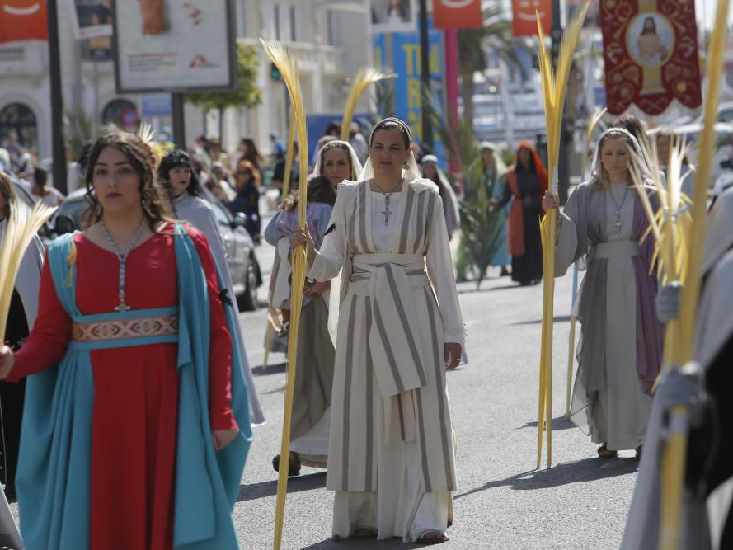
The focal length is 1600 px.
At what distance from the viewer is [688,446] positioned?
3.61 meters

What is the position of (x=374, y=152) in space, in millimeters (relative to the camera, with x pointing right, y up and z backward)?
(36, 539, -7004)

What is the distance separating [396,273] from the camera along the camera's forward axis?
23.0 ft

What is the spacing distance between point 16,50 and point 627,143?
52.4 meters

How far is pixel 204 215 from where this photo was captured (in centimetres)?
977

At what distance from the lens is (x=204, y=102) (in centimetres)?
4697

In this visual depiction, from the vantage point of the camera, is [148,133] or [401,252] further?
[148,133]

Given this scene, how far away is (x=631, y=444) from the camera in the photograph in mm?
8644

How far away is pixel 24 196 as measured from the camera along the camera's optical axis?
12675mm

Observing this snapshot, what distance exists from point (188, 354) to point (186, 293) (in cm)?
20

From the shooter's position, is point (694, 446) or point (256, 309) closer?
point (694, 446)

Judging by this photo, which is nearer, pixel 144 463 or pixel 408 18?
pixel 144 463

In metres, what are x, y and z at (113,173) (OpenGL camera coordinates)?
(-0.82, 0.33, -5.18)

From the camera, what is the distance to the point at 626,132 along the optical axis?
8.50 metres

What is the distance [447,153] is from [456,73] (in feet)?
39.9

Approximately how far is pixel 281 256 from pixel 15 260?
4334mm

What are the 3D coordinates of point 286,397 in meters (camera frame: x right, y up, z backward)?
(-0.34, -0.52, -6.79)

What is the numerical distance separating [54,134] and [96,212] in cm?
1543

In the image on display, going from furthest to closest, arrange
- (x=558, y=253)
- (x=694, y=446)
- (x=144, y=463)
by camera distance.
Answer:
(x=558, y=253), (x=144, y=463), (x=694, y=446)

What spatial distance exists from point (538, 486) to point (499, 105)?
5748 cm

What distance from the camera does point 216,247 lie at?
373 inches

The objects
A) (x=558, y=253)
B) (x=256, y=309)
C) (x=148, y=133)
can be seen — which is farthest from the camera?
(x=256, y=309)

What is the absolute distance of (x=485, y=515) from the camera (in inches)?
290
